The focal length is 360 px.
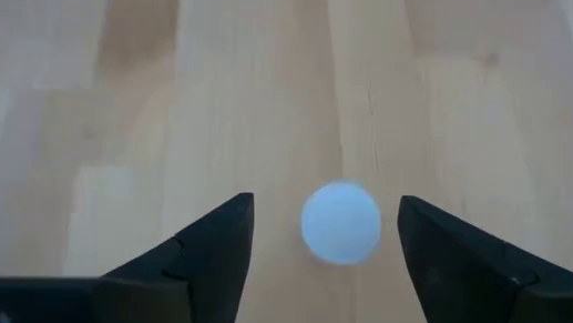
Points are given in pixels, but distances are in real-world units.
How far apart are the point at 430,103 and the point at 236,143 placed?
10.9cm

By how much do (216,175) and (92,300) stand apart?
0.154 meters

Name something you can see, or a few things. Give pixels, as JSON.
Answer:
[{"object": "white cap", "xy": [343, 222]}]

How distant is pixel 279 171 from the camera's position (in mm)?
188

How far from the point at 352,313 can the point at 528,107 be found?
0.145 m

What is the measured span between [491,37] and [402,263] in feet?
0.471

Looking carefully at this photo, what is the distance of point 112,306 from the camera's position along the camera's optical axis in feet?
0.132

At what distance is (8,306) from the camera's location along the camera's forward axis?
36 millimetres

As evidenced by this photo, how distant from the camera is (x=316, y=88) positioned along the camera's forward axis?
0.202m

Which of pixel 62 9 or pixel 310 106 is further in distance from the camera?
pixel 62 9

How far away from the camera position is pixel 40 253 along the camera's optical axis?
182mm

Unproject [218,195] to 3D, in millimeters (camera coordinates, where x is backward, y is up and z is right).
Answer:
(-186, -17, -34)

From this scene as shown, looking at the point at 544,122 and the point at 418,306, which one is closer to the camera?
the point at 418,306

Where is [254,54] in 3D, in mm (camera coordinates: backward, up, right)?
(-211, 63, -19)

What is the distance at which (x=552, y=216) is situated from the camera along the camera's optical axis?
0.172m

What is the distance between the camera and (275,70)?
0.680 feet

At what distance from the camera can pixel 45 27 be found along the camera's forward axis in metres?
0.227

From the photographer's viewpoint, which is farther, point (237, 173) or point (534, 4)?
point (534, 4)
